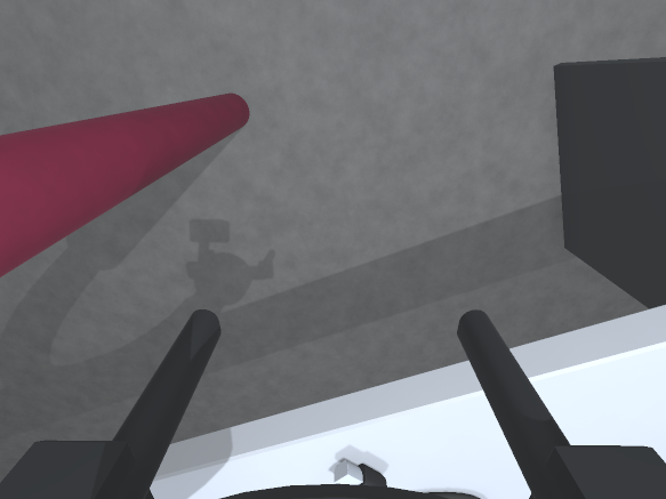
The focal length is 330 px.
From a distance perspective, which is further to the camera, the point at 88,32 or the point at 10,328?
the point at 10,328

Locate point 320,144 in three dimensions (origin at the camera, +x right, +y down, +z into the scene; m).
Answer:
(-0.035, -0.300, 0.951)

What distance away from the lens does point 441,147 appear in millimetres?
962

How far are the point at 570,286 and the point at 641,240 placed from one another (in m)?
0.470

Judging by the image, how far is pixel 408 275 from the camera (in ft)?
3.816

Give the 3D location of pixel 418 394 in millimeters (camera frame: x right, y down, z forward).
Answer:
(61, 104, 234)

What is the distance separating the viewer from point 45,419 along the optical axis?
4.871 feet

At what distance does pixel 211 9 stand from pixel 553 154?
100.2 centimetres

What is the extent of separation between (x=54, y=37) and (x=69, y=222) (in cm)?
87.6

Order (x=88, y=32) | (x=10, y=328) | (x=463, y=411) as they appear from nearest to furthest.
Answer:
(x=463, y=411)
(x=88, y=32)
(x=10, y=328)

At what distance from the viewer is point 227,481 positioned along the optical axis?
26.0 centimetres

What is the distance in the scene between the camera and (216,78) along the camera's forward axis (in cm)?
86.9

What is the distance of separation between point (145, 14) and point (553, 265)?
1418 millimetres

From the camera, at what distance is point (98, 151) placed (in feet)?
1.027

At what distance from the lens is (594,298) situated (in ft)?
4.022

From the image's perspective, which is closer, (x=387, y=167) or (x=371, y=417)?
(x=371, y=417)

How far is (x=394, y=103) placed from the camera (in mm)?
905
